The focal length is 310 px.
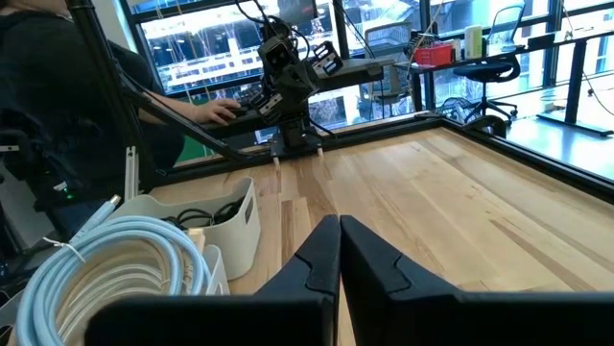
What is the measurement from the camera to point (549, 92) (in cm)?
370.4

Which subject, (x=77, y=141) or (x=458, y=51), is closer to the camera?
(x=77, y=141)

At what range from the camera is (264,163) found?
767mm

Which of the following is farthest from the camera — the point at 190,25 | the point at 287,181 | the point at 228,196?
the point at 190,25

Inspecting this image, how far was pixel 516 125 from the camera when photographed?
10.465 feet

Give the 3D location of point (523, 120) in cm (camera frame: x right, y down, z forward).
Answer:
(222.0, -55.4, 325.6)

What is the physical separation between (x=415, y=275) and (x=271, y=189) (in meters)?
0.560

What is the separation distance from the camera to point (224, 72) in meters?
3.576

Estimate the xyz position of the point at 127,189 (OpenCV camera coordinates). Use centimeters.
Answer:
(-40.7, 3.6, 67.8)

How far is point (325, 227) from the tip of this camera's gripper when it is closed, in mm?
18

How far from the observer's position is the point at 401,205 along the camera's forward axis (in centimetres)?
46.7

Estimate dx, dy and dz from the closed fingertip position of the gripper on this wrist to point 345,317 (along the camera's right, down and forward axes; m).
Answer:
(0.021, 0.120, 0.189)

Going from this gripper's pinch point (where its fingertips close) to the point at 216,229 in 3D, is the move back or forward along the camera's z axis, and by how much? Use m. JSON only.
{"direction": "forward", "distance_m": 0.230}

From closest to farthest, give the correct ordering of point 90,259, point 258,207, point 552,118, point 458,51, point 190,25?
1. point 90,259
2. point 258,207
3. point 458,51
4. point 552,118
5. point 190,25

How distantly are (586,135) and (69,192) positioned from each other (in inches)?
138.56

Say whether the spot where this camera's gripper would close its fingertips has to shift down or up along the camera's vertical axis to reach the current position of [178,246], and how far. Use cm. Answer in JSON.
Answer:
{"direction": "down", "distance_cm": 4.5}

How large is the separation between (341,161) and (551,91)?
4.243 m

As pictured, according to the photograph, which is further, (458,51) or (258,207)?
(458,51)

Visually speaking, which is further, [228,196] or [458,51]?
[458,51]

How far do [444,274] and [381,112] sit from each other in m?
2.831

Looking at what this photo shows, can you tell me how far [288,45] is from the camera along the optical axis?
1.859 ft

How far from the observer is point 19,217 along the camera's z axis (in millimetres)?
2522

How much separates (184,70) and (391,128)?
11.295 feet

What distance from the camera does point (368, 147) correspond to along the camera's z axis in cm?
73.6

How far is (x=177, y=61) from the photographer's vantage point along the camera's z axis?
355.6 centimetres

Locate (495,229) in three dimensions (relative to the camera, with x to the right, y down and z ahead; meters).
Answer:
(0.221, 0.068, 0.375)

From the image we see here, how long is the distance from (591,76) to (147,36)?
4902 mm
